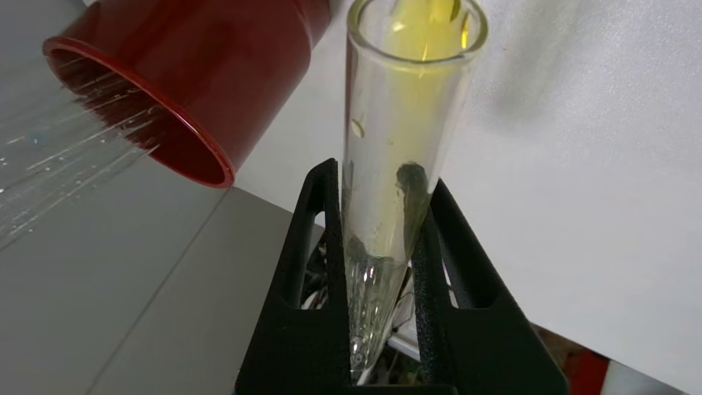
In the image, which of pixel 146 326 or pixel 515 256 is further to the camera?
pixel 146 326

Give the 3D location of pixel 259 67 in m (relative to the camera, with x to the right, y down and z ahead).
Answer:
(-0.034, -0.048, 0.158)

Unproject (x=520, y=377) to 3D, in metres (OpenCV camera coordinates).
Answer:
(0.027, 0.028, 0.069)

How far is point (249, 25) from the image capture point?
153 millimetres

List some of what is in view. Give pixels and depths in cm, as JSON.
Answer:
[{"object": "dark red cup", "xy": [198, 63], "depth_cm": 14.0}]

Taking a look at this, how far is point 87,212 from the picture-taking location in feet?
1.280

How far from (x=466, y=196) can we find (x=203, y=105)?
0.187 meters

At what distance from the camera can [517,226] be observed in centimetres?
27.9

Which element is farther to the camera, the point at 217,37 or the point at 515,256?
the point at 515,256

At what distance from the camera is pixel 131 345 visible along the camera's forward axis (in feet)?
1.632

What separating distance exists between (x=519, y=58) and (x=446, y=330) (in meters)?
0.130

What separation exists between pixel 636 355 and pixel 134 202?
1.544 ft

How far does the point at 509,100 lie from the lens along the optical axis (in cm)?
19.2

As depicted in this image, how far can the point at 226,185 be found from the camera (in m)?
0.179

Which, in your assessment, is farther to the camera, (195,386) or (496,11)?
(195,386)

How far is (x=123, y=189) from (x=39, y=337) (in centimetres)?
15.3

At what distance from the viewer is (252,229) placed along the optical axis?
0.653 meters

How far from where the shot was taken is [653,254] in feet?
0.762
